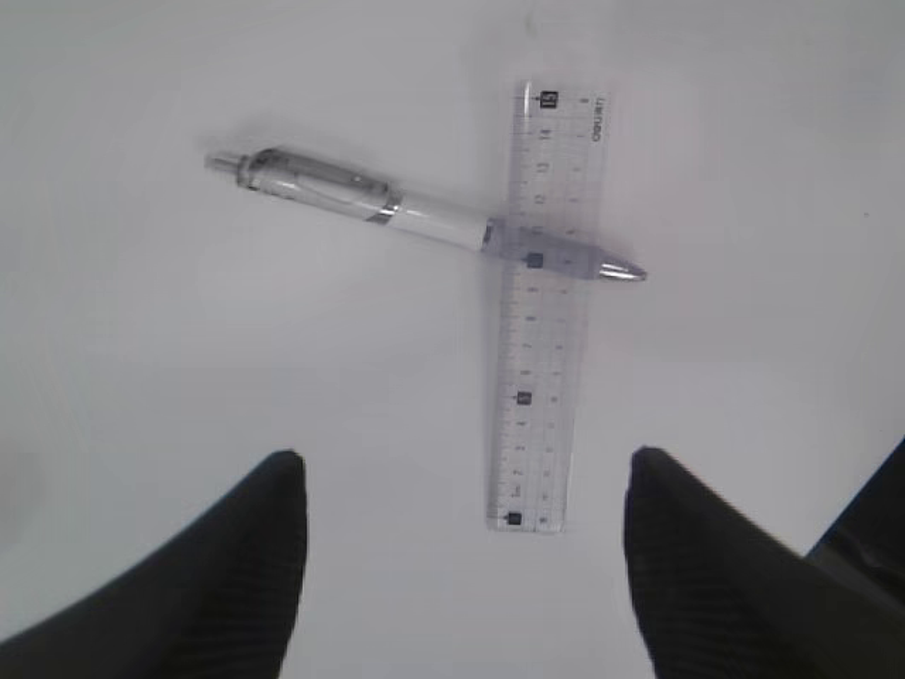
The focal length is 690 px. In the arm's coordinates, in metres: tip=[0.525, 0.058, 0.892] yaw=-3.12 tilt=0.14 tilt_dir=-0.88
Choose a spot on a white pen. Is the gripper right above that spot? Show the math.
White pen: at (280, 173)
Spot straight below the gripper: (493, 315)
Error right in the picture ≈ -0.071 m
Error up in the picture ≈ 0.048 m
Picture right, in the arm's axes = (cos(yaw), sin(yaw)) = (cos(-3.12), sin(-3.12)) = (-1.000, -0.022)
Picture up, in the arm's axes = (-sin(yaw), cos(yaw)) = (0.022, -1.000)
Move = error right * picture right + error up * picture up = -0.071 * (-1.000, -0.022) + 0.048 * (0.022, -1.000) = (0.072, -0.046) m
New position = tip + move = (0.525, 0.058) + (0.072, -0.046) = (0.597, 0.012) m
Length of the move = sqrt(0.072^2 + (-0.046)^2) = 0.085 m
Lined up (within 0.02 m)? 0.085 >= 0.02, so no
